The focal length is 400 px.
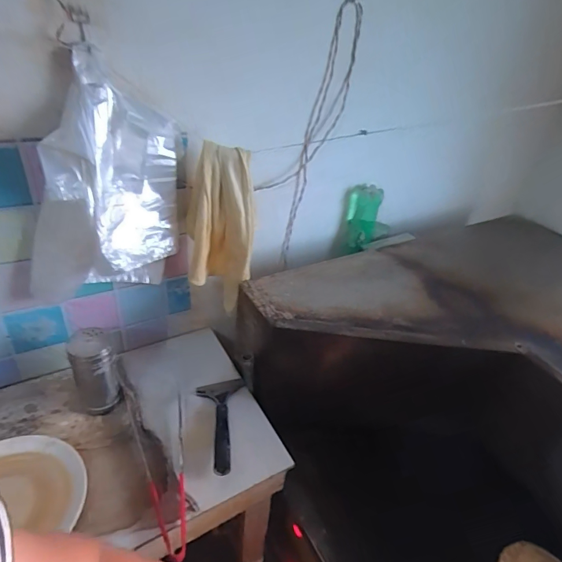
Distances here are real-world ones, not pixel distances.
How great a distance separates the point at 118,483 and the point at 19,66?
659mm

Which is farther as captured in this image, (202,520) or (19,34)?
(202,520)

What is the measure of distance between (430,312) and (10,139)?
785mm

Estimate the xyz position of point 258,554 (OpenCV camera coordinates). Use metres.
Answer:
(-0.054, 0.660, 0.961)

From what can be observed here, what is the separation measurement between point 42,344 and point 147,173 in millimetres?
427

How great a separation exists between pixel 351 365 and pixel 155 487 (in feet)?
1.346

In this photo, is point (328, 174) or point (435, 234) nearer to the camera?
point (328, 174)

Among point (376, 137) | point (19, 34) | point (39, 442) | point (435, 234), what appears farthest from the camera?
point (435, 234)

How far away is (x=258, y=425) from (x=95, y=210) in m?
0.506

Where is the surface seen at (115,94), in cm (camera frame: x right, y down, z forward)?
(-26.2, -29.5, 63.1)

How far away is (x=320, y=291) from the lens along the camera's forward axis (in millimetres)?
802

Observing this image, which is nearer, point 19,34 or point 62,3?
point 19,34

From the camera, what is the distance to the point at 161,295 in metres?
0.909

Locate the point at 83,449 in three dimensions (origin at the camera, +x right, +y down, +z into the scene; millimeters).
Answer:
(-355, 303, 717)

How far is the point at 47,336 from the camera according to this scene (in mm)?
815

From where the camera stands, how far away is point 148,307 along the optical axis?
2.992 ft

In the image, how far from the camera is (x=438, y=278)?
90.5 cm

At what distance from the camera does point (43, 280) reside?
711 millimetres

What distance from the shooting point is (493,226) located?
1070mm

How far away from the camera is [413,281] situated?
0.884 metres

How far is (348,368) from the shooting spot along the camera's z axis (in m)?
0.782

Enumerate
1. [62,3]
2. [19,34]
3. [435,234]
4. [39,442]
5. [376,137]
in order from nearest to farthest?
[19,34]
[62,3]
[39,442]
[376,137]
[435,234]

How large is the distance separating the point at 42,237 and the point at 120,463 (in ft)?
1.346
